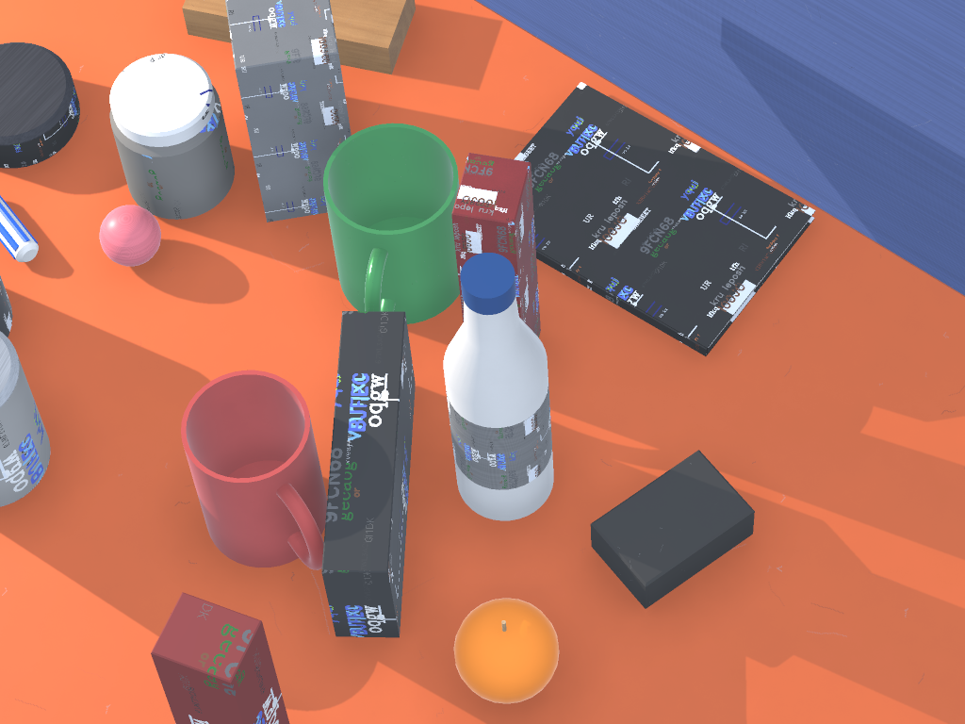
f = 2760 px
**Question:** Tell me if the bottle at (498, 398) is beyond 2.8 m from the camera. True or false?
**Answer:** false

**Question:** the jar at (171, 136) or pixel (649, 95) nearer to camera
Answer in a sentence.
**Answer:** Depth-wise, of the jar at (171, 136) and pixel (649, 95), the nearer is the jar at (171, 136).

**Question:** What distance separates pixel (420, 135) from the camera? Answer in a sentence.
**Answer:** The depth of pixel (420, 135) is 1.7 m.

**Question:** Which one is more in the foreground, the box at (289, 98) or pixel (761, 164)? Answer in a sentence.
**Answer:** Of pixel (761, 164) and the box at (289, 98), the one nearer the lens is the box at (289, 98).

**Question:** Work out how far the ball at (130, 235) is from the camera's viewpoint. Answer in a sentence.
**Answer:** Along the camera's viewing axis, the ball at (130, 235) is 1.8 m out.

**Question:** How far away from the viewer does pixel (627, 119) sit? Answer in a sentence.
**Answer:** The depth of pixel (627, 119) is 1.8 m.

**Question:** Pixel (870, 422) is how far from the camera? Answer in a sentence.
**Answer:** By my estimate, pixel (870, 422) is 1.7 m from the camera.

**Question:** Camera distance of pixel (600, 240)? Answer in a sentence.
**Answer:** The photo places pixel (600, 240) at a depth of 1.8 m.

